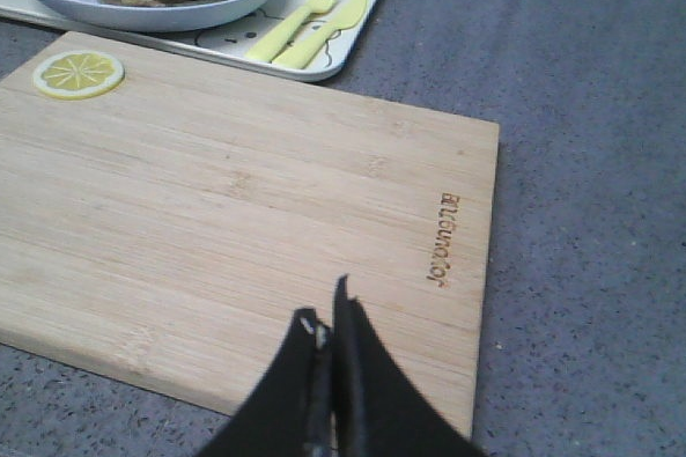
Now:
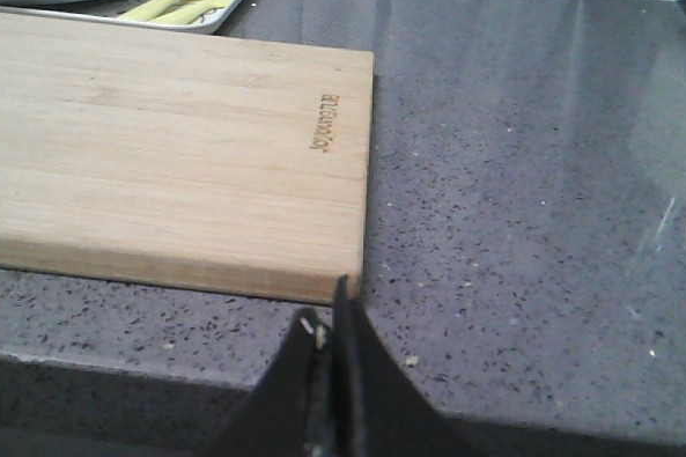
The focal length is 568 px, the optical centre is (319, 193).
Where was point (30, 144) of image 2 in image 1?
[178, 252]
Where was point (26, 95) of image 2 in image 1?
[171, 180]
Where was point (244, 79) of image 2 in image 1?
[367, 164]
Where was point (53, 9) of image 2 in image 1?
[187, 32]
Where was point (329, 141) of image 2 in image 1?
[446, 269]
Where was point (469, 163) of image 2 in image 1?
[585, 291]
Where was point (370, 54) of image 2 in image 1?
[496, 127]
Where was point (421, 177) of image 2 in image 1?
[534, 308]
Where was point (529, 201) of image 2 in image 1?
[641, 357]
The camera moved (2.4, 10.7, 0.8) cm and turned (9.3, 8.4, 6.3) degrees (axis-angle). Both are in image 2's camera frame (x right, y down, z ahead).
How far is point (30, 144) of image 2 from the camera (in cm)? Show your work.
Match in image 1: (178, 252)
Lens distortion: small
Without the rotation = (178, 252) rotated by (-9.3, -8.4, -6.3) degrees = (92, 375)
Shift in y = 375 - 144 = 231 px
Pixels from centre = 375 - 193 = 182 px
Depth = (focal length * move down - pixels from centre * move ahead) / shift = (568 * 10.7 - 182 * 0.8) / 231 = (6077.6 - 145.6) / 231 = 5932 / 231 = 25.7 cm
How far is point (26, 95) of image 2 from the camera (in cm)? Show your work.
Match in image 1: (171, 180)
Lens distortion: small
Without the rotation = (171, 180) rotated by (-9.3, -8.4, -6.3) degrees = (80, 297)
Shift in y = 297 - 95 = 202 px
Pixels from centre = 297 - 193 = 104 px
Depth = (focal length * move down - pixels from centre * move ahead) / shift = (568 * 10.7 - 104 * 0.8) / 202 = (6077.6 - 83.2) / 202 = 5994.4 / 202 = 29.7 cm
